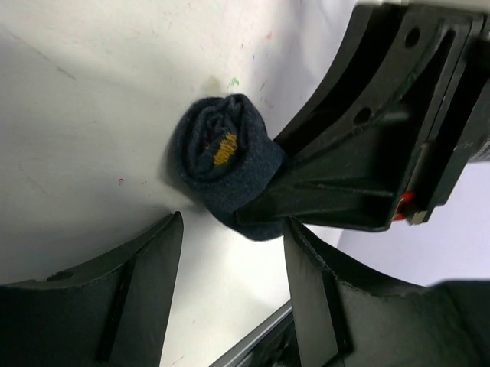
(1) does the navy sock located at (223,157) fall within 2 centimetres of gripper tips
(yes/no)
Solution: no
